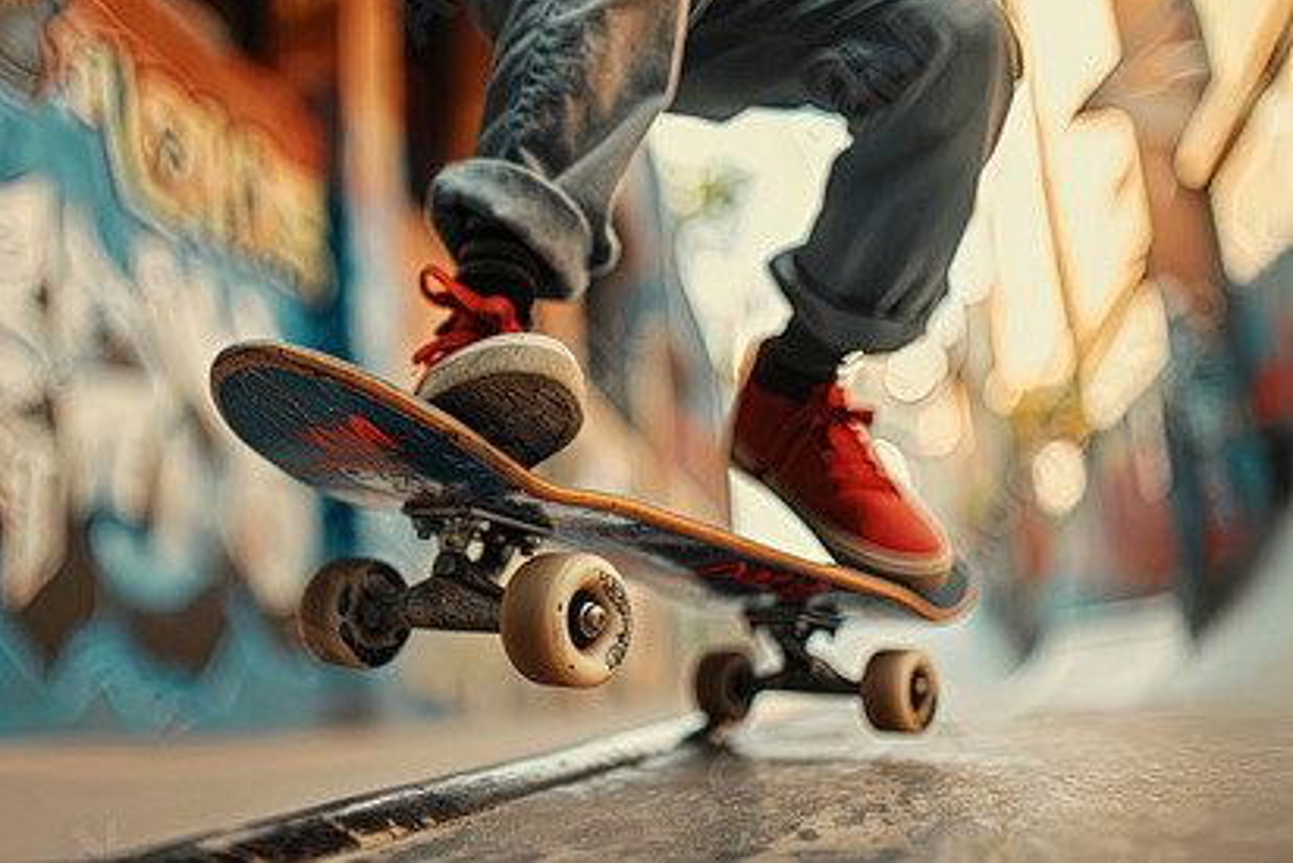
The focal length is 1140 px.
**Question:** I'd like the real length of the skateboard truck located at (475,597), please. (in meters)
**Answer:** 0.224 m.

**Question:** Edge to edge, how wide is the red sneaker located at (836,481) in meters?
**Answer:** 0.112 m.

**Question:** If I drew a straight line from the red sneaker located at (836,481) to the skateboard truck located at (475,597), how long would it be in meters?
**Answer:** 0.409 m.

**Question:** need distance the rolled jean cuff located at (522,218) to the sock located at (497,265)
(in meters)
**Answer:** 0.039 m.

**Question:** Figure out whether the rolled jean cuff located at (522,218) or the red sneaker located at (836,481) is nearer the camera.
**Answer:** The rolled jean cuff.

